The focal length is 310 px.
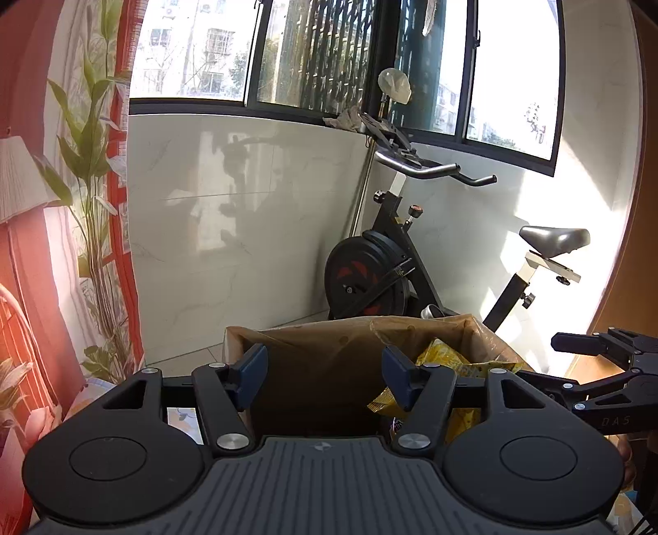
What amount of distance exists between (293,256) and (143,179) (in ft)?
2.570

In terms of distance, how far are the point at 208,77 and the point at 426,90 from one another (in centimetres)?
107.6

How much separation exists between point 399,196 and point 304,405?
3.182 feet

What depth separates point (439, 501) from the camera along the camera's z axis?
0.041m

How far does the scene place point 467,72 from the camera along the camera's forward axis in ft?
3.643

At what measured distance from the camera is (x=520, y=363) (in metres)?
0.278

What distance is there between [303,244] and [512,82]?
1280mm

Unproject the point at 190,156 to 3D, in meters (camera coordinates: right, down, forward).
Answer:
(-0.467, -0.428, 0.954)

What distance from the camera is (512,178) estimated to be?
992 millimetres

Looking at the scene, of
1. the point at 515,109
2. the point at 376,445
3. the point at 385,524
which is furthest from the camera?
the point at 515,109

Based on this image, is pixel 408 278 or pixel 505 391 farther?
pixel 408 278

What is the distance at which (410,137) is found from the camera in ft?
4.641

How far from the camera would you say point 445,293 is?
4.421 ft

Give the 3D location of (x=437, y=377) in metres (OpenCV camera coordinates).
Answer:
(0.038, 0.033, 0.092)

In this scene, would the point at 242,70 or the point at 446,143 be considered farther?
the point at 446,143

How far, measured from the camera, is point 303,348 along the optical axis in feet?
1.030

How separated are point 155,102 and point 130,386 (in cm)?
117.1

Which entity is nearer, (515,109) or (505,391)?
(505,391)

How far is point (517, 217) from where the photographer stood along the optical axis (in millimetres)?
1003

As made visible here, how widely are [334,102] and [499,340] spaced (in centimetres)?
152.7

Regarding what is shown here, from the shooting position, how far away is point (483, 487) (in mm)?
42

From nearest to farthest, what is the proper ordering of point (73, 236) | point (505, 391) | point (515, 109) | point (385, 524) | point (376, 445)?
1. point (385, 524)
2. point (376, 445)
3. point (505, 391)
4. point (73, 236)
5. point (515, 109)

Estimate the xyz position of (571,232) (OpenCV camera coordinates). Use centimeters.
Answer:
(66.8, -12.3, 62.1)
